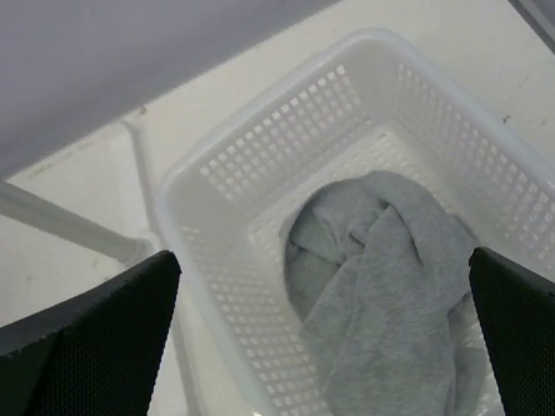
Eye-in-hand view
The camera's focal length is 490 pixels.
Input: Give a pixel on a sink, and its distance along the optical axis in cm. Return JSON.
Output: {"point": null, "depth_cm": null}
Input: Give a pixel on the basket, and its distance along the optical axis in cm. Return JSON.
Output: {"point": [281, 134], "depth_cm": 46.7}
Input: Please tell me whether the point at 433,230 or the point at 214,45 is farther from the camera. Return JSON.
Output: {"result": "point at 214,45"}
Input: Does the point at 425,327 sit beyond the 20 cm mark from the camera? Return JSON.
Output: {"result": true}
